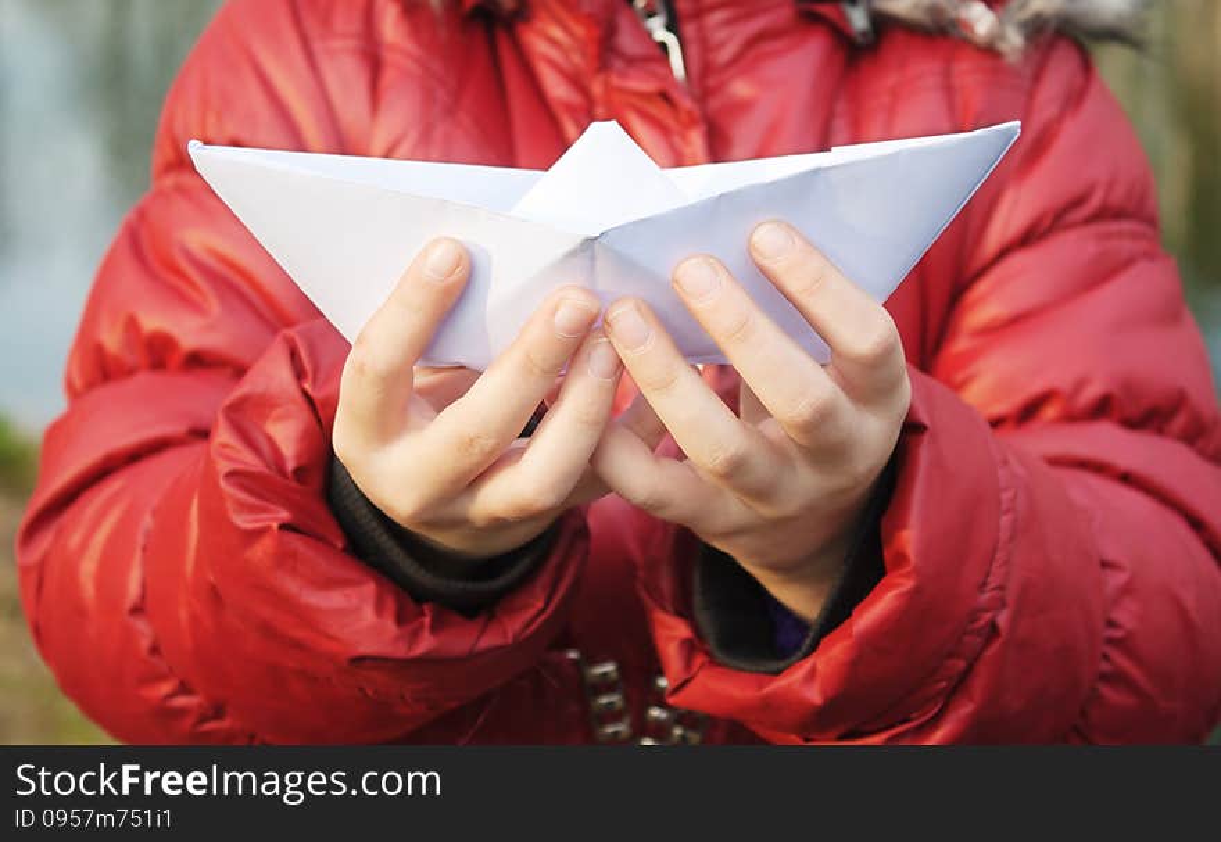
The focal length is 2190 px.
need distance the spot at pixel (802, 579) to the white paper boat located at (594, 222)
I need it in cm.

15.0 cm

Which of the spot at pixel (1106, 530) or the white paper boat located at (594, 222) is the shorter distance from the camera?

The white paper boat located at (594, 222)

Depth-wise, the spot at pixel (802, 579) or the spot at pixel (1187, 487): which comes first?

The spot at pixel (802, 579)

Could you check if the spot at pixel (588, 224) is closer to the camera than 32 cm? Answer yes or no.

No

Estimate, in the real 3D scene, the distance from the spot at pixel (1106, 530) to the spot at pixel (588, 224). I need it in cm.

24.0 cm

